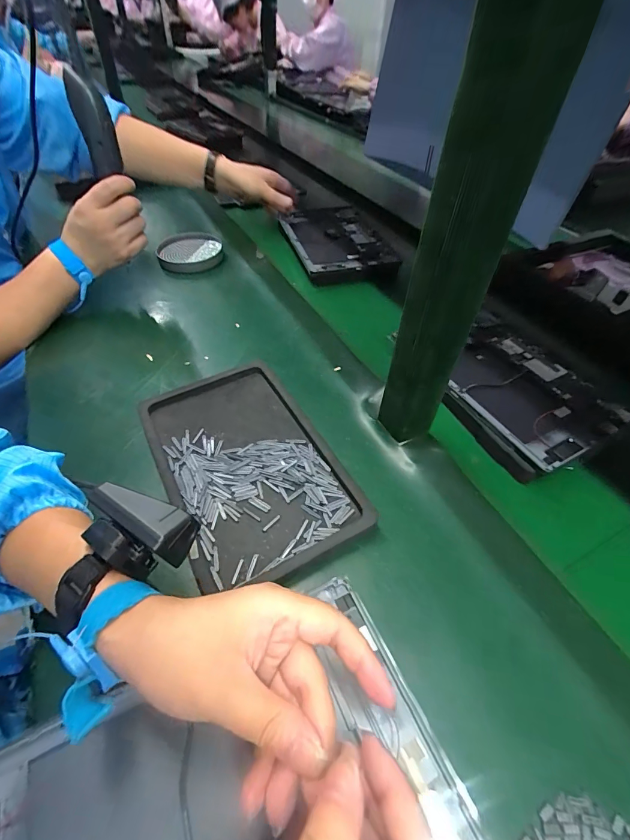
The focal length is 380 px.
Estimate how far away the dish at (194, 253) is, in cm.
67.5
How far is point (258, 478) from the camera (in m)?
0.370
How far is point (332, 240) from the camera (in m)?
0.707
